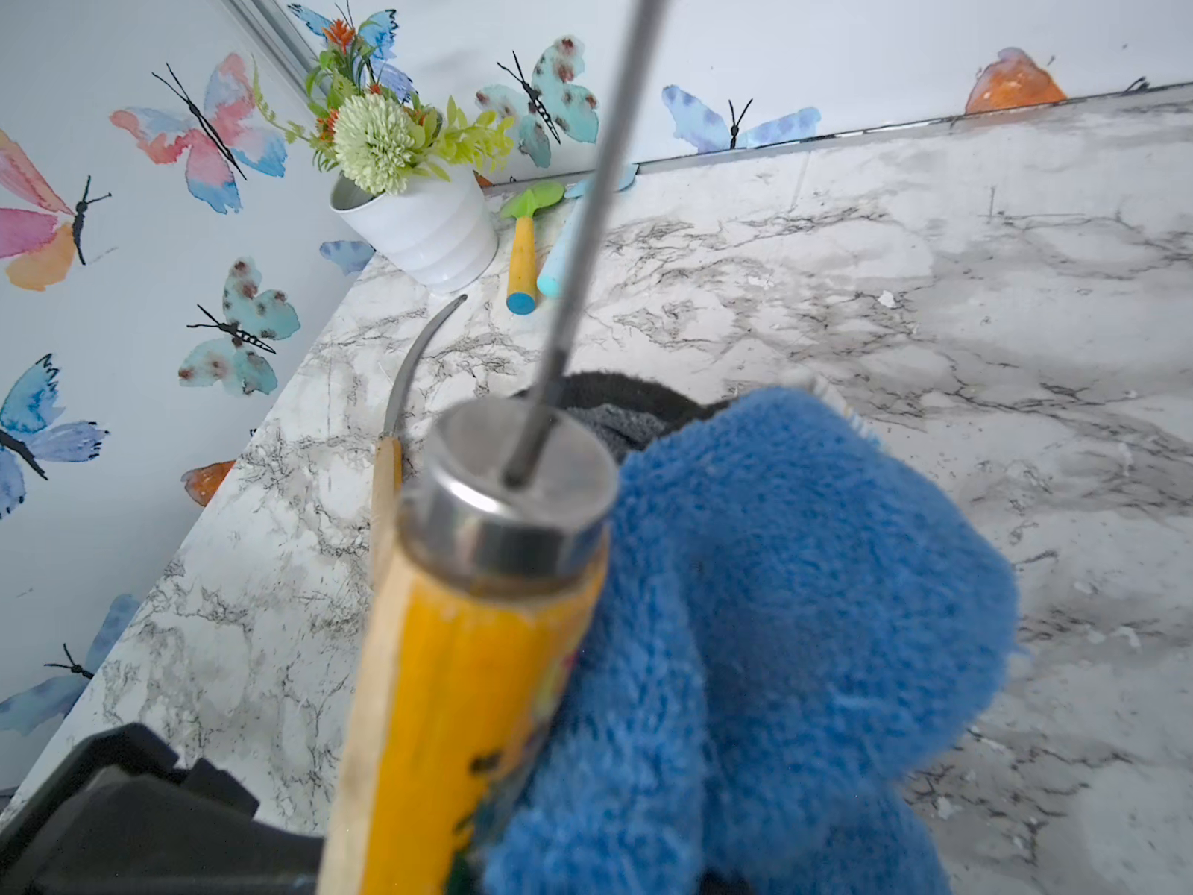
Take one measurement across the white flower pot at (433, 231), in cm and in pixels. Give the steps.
Real size ≈ 12.1 cm
Edges: (361, 236), (493, 226)
Size in pixels = √((493 − 361)² + (236 − 226)²) = 132 px
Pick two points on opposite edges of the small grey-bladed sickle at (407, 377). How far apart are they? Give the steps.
Real size ≈ 13.1 cm
Edges: (383, 424), (447, 304)
Size in pixels = √((447 − 383)² + (424 − 304)²) = 136 px
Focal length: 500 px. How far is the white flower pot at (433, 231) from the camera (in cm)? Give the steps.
Depth = focal length × real size / size in pixels = 500 × 12.1 / 132 = 45.8 cm
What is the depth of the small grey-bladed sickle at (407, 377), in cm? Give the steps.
Depth = focal length × real size / size in pixels = 500 × 13.1 / 136 = 48.2 cm
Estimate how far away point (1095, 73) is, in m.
0.327
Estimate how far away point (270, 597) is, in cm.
41.6
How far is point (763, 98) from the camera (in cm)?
42.6
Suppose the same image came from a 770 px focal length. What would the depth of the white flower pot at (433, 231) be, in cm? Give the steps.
Depth = focal length × real size / size in pixels = 770 × 12.1 / 132 = 70.6 cm
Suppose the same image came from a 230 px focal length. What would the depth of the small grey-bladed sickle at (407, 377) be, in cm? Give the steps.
Depth = focal length × real size / size in pixels = 230 × 13.1 / 136 = 22.2 cm
